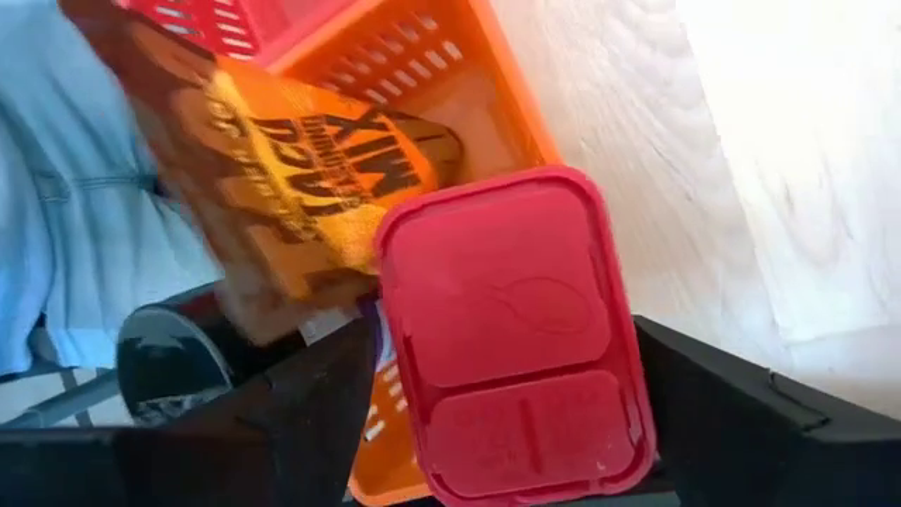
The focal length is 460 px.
### As seen in the picture, which way should the gripper move horizontally to close the gap between itself and the orange bin located at (x=414, y=55)?
left

### The orange bin located at (x=414, y=55) is fixed. To meet it, should the red flip-top container located at (x=504, y=295) go farther from the camera or closer to the camera? Reply with one of those two words.
farther

### For reaching the orange bin located at (x=414, y=55), does the red flip-top container located at (x=504, y=295) go up or down in the picture?
up

